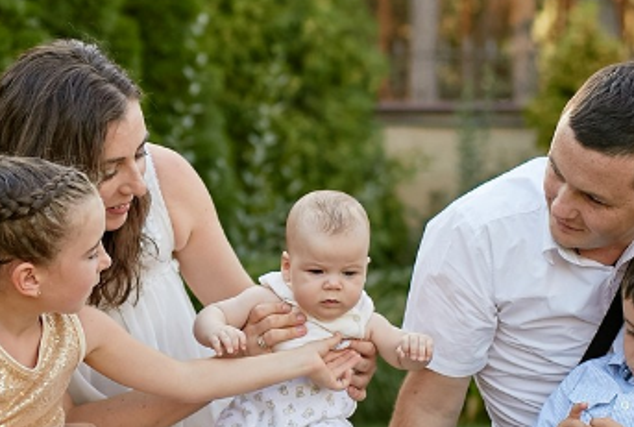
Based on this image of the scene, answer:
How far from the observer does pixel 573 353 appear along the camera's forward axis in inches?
171

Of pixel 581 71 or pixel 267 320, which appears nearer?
pixel 267 320

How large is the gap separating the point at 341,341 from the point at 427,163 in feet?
30.1

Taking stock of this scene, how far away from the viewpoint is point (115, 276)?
14.2 feet

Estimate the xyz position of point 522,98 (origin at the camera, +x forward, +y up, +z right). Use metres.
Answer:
(16.59, 1.25, 2.24)

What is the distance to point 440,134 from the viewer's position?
46.0 feet

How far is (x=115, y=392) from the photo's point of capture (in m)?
4.49

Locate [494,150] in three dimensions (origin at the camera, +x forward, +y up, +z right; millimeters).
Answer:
(13603, 562, 1588)

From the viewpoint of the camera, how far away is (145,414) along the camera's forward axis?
4.19m

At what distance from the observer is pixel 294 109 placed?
1176cm

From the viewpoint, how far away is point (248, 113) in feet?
38.1

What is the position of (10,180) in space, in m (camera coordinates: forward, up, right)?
(3.77, 0.08, -0.75)

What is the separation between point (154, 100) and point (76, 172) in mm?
5520

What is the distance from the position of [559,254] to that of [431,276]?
362 mm

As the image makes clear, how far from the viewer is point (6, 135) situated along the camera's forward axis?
4.25 meters

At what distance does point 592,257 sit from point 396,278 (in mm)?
6383

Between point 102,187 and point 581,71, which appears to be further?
point 581,71

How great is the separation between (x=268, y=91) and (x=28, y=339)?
7840 millimetres

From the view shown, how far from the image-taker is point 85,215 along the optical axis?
148 inches

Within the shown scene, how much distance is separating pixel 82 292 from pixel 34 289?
12cm
